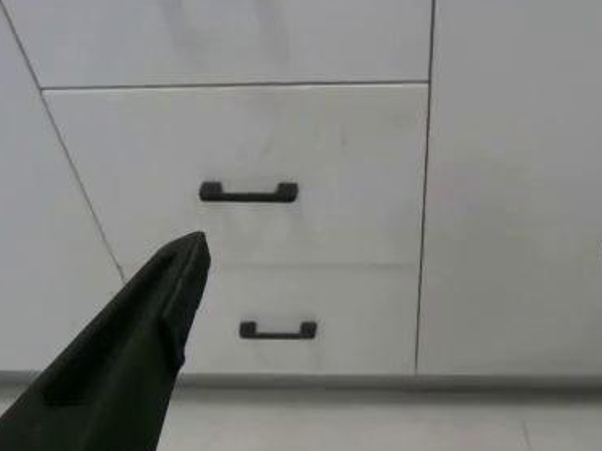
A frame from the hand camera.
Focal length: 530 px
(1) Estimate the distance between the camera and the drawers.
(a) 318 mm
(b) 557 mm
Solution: b
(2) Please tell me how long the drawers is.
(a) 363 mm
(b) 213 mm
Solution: a
